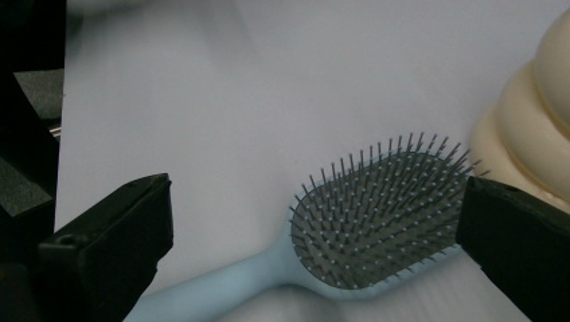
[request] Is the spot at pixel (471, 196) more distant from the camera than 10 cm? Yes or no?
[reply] No.
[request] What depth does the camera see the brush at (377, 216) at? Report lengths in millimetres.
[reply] 156
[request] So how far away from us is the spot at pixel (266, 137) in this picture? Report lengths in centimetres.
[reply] 22.3
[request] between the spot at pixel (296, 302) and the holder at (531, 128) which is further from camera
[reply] spot at pixel (296, 302)
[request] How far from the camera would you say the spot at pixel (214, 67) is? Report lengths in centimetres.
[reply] 26.9
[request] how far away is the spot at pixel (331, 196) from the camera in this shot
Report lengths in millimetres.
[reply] 166
